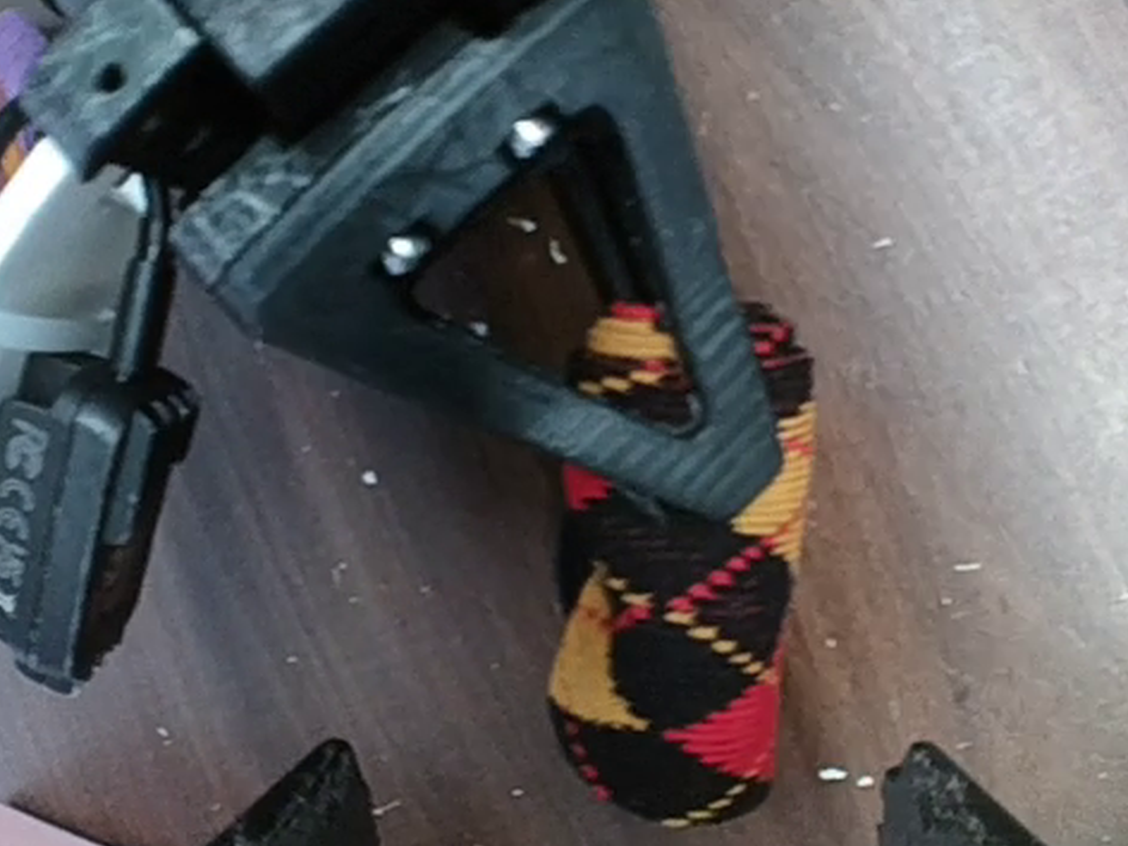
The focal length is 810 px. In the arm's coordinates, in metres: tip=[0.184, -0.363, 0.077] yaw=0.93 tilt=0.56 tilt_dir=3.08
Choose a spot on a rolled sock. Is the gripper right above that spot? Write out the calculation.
Rolled sock: pixel (675, 639)
Where the gripper would land: (681, 723)
Error right in the picture: about -0.002 m
Error up in the picture: about 0.014 m
Picture right, in the arm's axes = (cos(yaw), sin(yaw)) = (cos(0.93), sin(0.93)) = (0.598, 0.802)
Picture up, in the arm's axes = (-sin(yaw), cos(yaw)) = (-0.802, 0.598)
Move = error right * picture right + error up * picture up = -0.002 * (0.598, 0.802) + 0.014 * (-0.802, 0.598) = (-0.012, 0.007) m
New position = tip + move = (0.184, -0.363) + (-0.012, 0.007) = (0.172, -0.356) m
Distance to move = sqrt((-0.012)^2 + 0.007^2) = 0.014 m
Lined up (within 0.02 m)? 0.014 < 0.02, so yes
